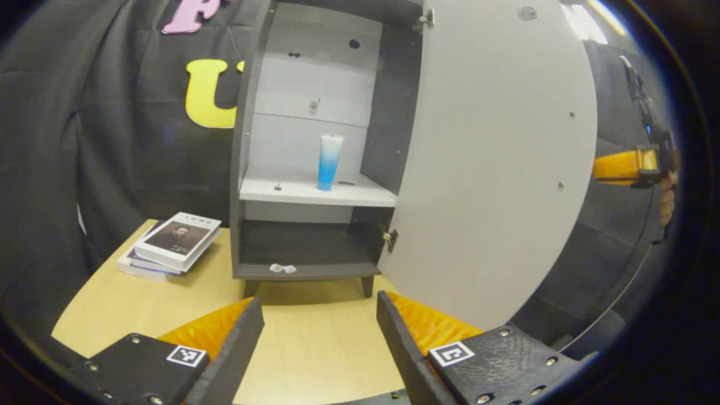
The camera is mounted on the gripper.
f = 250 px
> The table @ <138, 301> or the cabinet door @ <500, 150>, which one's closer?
The cabinet door.
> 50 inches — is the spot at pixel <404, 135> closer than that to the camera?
Yep.
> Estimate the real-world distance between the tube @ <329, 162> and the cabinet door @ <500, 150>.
13.9 inches.
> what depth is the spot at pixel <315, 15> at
21.8 inches.
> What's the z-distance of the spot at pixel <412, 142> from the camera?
20.1 inches.
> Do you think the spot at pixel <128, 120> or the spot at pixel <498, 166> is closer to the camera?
The spot at pixel <498, 166>.
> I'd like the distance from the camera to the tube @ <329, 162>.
20.6 inches.
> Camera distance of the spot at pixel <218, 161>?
31.3 inches.
